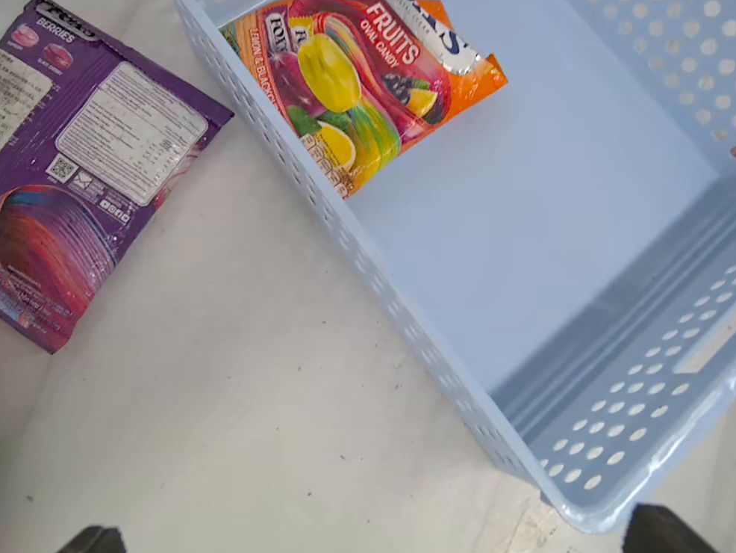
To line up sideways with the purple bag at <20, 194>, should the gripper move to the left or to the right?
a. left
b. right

a

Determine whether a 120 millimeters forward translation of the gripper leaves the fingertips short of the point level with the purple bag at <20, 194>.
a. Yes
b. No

a

